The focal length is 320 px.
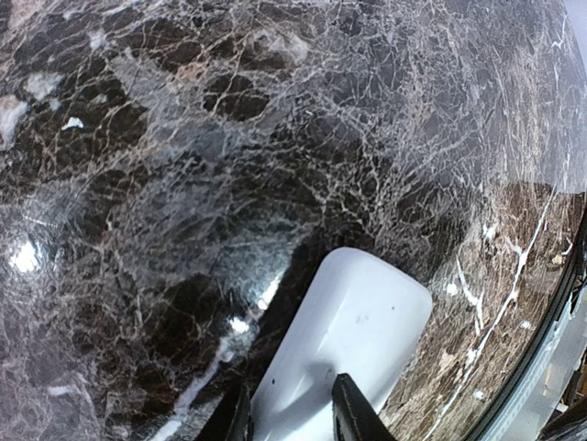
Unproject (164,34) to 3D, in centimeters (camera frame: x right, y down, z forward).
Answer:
(-3.5, -5.4, 7.6)

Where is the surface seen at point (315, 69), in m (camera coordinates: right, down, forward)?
(0.010, -0.051, 0.098)

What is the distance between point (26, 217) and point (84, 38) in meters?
0.053

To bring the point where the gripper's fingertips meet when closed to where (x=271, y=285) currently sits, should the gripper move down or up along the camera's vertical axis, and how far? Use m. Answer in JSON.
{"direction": "up", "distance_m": 0.034}

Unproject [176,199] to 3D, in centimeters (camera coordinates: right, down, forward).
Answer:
(-3.1, -0.6, 8.5)

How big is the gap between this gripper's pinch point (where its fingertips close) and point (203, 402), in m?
0.032

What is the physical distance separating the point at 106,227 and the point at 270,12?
8.4 centimetres

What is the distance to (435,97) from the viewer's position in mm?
126

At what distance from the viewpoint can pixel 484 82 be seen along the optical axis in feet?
0.474

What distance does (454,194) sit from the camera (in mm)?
137

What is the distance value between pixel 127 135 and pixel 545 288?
0.342 m

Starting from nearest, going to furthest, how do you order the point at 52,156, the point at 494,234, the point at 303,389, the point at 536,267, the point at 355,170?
1. the point at 52,156
2. the point at 303,389
3. the point at 355,170
4. the point at 494,234
5. the point at 536,267

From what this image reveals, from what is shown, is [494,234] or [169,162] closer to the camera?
[169,162]

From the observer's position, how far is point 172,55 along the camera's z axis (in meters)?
0.078

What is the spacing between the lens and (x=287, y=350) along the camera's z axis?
0.094 metres

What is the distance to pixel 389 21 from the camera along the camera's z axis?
0.361 feet

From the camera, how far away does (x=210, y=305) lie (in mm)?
92

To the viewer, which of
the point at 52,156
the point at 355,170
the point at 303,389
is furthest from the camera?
the point at 355,170

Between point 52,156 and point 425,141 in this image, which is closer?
point 52,156

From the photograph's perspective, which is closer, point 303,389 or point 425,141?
point 303,389

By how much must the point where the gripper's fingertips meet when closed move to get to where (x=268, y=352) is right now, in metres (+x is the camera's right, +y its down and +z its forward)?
(-0.008, -0.009, 0.010)

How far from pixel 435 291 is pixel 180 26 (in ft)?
0.497

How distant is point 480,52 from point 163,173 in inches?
7.11

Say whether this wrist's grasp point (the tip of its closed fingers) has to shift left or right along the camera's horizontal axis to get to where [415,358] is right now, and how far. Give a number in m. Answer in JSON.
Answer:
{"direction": "right", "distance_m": 0.063}

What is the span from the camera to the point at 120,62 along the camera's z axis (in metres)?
0.072

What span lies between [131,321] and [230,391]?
35mm

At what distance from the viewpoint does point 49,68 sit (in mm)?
63
